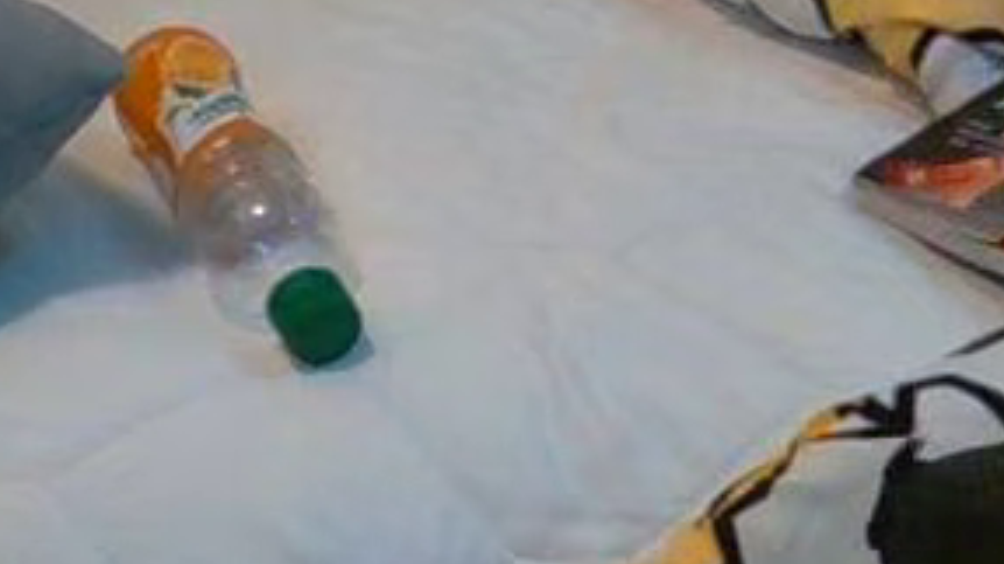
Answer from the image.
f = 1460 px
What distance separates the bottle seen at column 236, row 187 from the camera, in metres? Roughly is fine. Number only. 0.53
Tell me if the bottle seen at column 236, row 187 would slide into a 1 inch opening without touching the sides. no
